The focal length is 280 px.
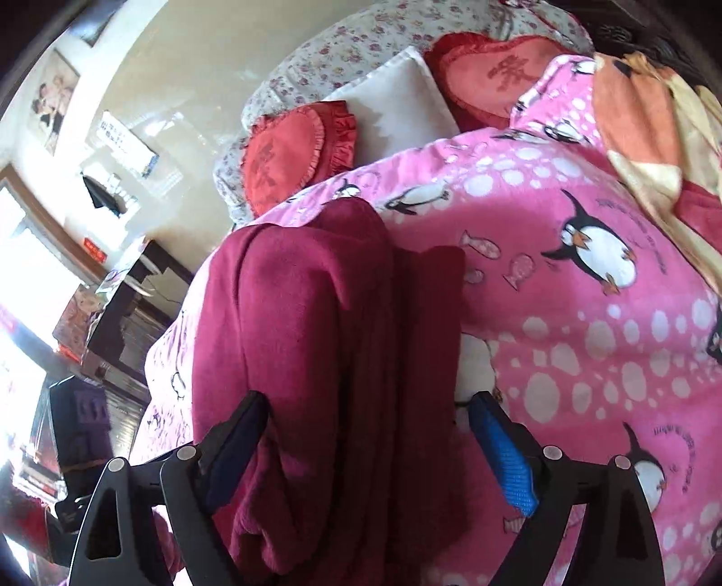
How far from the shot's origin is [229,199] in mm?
832

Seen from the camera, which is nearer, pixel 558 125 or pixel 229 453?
pixel 229 453

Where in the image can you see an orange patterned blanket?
(650, 135)

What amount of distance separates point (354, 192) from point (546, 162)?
18.9cm

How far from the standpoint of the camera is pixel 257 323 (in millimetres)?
119

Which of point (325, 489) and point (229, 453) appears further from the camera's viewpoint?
point (325, 489)

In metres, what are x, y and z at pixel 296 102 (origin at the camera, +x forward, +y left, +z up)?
(0.591, 0.189, 0.613)

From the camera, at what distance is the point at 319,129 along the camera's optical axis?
1.561ft

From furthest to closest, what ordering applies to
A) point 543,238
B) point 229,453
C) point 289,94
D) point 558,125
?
1. point 289,94
2. point 558,125
3. point 543,238
4. point 229,453

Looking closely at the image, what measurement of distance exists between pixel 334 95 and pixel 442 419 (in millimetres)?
729

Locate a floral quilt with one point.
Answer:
(342, 40)

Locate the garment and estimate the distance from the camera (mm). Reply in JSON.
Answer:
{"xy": [315, 360], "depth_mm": 107}

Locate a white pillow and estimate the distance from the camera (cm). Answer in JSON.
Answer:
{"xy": [397, 104], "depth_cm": 46.5}

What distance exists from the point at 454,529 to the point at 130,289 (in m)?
1.81

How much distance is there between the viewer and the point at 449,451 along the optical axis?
107mm

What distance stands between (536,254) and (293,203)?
0.31 metres

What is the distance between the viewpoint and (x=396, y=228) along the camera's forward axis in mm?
175

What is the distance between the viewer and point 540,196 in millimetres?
122

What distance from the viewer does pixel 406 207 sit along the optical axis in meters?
0.18

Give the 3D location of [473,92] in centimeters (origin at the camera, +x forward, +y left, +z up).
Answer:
(42.9, -24.4, 50.7)

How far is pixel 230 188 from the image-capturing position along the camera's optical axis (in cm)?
79.4
